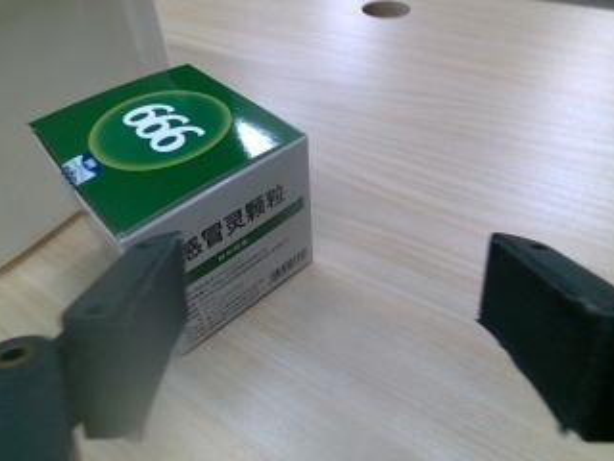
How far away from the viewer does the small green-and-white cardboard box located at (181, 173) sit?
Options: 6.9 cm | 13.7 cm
13.7 cm
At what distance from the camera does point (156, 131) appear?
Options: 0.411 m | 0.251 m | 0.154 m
0.154 m
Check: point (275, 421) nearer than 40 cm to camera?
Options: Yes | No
Yes
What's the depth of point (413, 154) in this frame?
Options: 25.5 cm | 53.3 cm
25.5 cm
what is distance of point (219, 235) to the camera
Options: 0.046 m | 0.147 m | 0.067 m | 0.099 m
0.147 m
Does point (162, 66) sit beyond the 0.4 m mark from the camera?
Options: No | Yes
No
